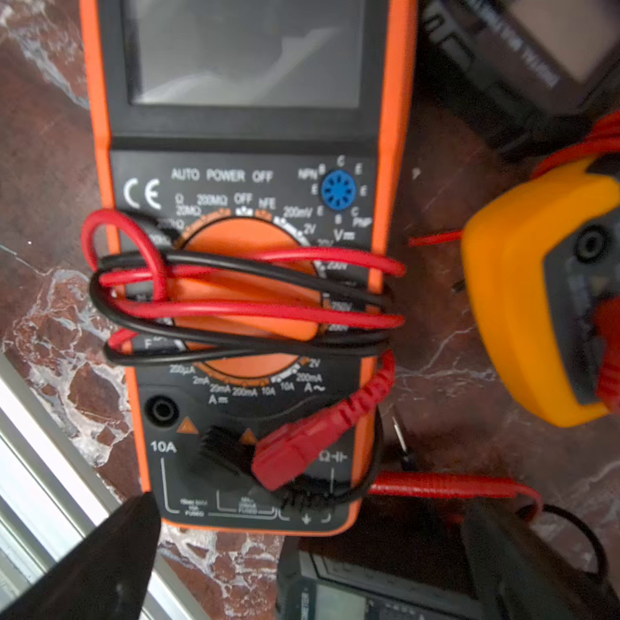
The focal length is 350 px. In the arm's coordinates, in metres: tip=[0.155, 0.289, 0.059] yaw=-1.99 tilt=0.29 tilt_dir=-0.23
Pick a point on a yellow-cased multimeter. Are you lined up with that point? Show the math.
Yellow-cased multimeter: pixel (538, 300)
Going straight down, the gripper lands at: (313, 479)
Error right in the image ≈ 0.056 m
Error up in the image ≈ 0.053 m
Image right, in the arm's axes = (cos(yaw), sin(yaw)) = (cos(-1.99), sin(-1.99)) = (-0.407, -0.913)
Image up, in the arm's axes = (-sin(yaw), cos(yaw)) = (0.913, -0.407)
Move = error right · image right + error up · image up = 0.056 · (-0.407, -0.913) + 0.053 · (0.913, -0.407) = (0.026, -0.073) m
New position = tip + move = (0.155, 0.289) + (0.026, -0.073) = (0.181, 0.216) m
Distance to move = √(0.026² + (-0.073)²) = 0.077 m
Lined up (within 0.02 m)? 0.077 ≥ 0.02, so no
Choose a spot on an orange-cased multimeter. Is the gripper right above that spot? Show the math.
Orange-cased multimeter: pixel (246, 236)
Going straight down, the gripper lands at: (313, 479)
Error right in the image ≈ -0.017 m
Error up in the image ≈ 0.068 m
Image right, in the arm's axes = (cos(yaw), sin(yaw)) = (cos(-1.99), sin(-1.99)) = (-0.407, -0.913)
Image up, in the arm's axes = (-sin(yaw), cos(yaw)) = (0.913, -0.407)
Move = error right · image right + error up · image up = -0.017 · (-0.407, -0.913) + 0.068 · (0.913, -0.407) = (0.069, -0.012) m
New position = tip + move = (0.155, 0.289) + (0.069, -0.012) = (0.224, 0.277) m
Distance to move = √(0.069² + (-0.012)²) = 0.070 m
Lined up (within 0.02 m)? 0.070 ≥ 0.02, so no
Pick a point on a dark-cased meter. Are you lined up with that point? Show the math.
Dark-cased meter: pixel (522, 54)
Going straight down, the gripper lands at: (313, 479)
Error right in the image ≈ 0.054 m
Error up in the image ≈ 0.113 m
Image right, in the arm's axes = (cos(yaw), sin(yaw)) = (cos(-1.99), sin(-1.99)) = (-0.407, -0.913)
Image up, in the arm's axes = (-sin(yaw), cos(yaw)) = (0.913, -0.407)
Move = error right · image right + error up · image up = 0.054 · (-0.407, -0.913) + 0.113 · (0.913, -0.407) = (0.081, -0.095) m
New position = tip + move = (0.155, 0.289) + (0.081, -0.095) = (0.236, 0.194) m
Distance to move = √(0.081² + (-0.095)²) = 0.125 m
Lined up (within 0.02 m)? 0.125 ≥ 0.02, so no
